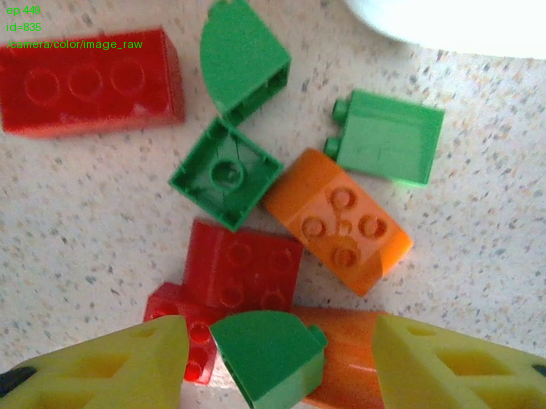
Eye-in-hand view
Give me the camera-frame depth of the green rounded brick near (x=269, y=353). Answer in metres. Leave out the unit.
0.113
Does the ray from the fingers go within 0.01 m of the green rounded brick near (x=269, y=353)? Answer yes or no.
no
